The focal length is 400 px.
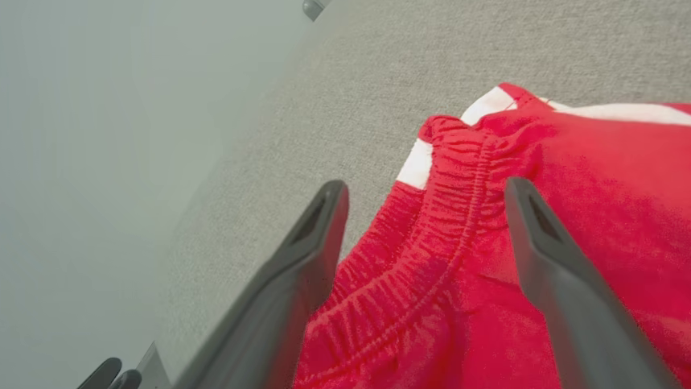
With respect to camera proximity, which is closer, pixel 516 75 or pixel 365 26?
pixel 516 75

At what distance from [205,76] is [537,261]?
0.71 meters

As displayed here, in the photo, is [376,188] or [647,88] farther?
[376,188]

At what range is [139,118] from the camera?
0.66m

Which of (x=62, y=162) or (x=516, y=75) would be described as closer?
(x=516, y=75)

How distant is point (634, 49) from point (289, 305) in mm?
163

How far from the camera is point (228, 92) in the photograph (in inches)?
28.53

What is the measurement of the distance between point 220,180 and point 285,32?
19.20 inches

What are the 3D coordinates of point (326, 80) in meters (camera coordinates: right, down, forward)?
(-0.017, -0.106, 0.365)

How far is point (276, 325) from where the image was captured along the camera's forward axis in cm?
7.4

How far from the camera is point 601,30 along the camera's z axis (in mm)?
156

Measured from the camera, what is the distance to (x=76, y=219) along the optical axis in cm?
64.4

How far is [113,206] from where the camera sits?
663mm

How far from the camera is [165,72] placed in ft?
2.19

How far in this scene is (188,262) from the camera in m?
0.39

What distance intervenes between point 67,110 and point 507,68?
0.63 metres

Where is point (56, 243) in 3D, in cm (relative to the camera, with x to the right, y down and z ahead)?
(-41.4, 6.9, 63.8)
